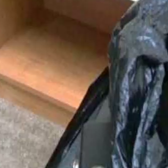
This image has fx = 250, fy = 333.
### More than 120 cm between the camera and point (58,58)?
No.

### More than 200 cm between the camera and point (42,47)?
No.

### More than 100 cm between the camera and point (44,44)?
No.

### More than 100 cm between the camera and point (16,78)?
No.

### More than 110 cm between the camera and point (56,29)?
No.

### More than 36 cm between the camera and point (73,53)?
Yes.

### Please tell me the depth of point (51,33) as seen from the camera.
71.9 cm.

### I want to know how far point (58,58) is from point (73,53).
4.5 cm.

